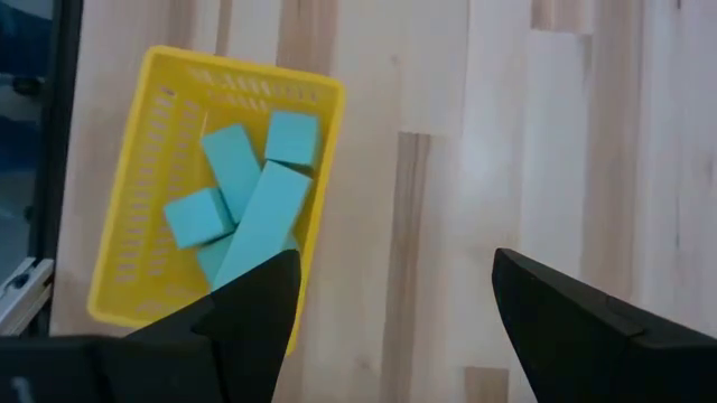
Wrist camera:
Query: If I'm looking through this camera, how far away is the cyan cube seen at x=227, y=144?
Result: The camera is 0.243 m from the cyan cube seen at x=227, y=144.
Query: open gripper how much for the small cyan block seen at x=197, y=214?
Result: It's about 0.034 m across.
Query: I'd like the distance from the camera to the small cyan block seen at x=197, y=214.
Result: Close to 0.224 m.
